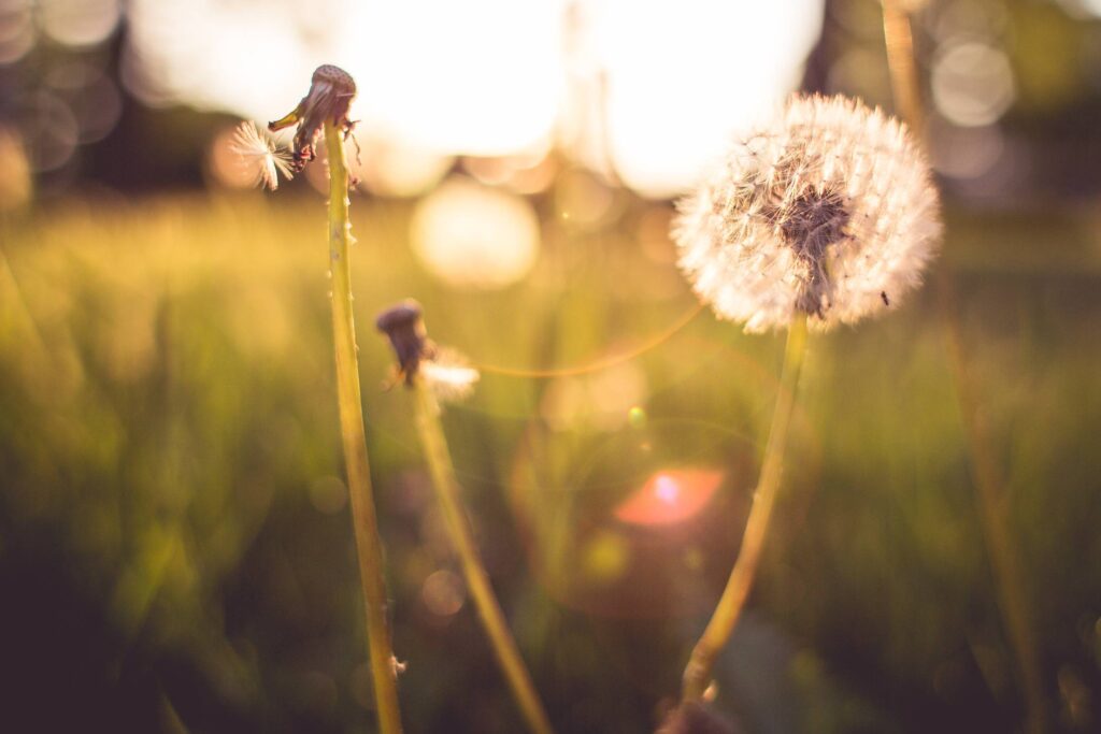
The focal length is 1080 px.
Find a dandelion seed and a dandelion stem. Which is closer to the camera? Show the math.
Dandelion seed: at (812, 219), depth: about 19.1 cm
Dandelion stem: at (754, 524), depth: about 16.3 cm
Compare the depths: 16.3 < 19.1
Closer to the camera: dandelion stem
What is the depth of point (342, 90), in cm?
14.4
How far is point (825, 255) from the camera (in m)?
0.189
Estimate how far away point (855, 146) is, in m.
0.190
